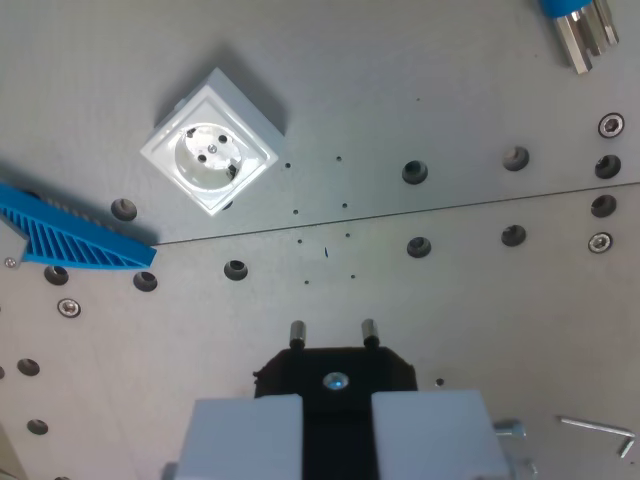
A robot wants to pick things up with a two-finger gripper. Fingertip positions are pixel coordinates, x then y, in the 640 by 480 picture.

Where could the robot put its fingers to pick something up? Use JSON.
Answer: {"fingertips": [[172, 87], [255, 186]]}

